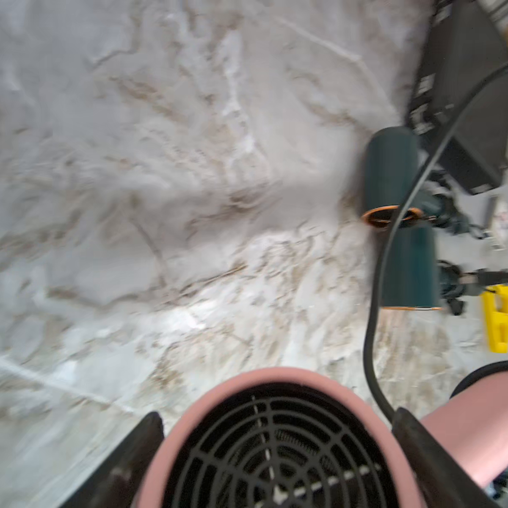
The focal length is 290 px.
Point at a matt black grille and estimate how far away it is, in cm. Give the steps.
Pixel: (278, 448)
Edges: (183, 445), (376, 445)
Apparent span = 376 - 183 = 193 px
Actual span ≈ 4.8 cm
Depth = focal length × actual span / apparent span = 290 × 4.8 / 193 = 7.2 cm
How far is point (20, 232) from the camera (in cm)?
23.4
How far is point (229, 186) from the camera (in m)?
0.323
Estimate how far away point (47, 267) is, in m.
0.241
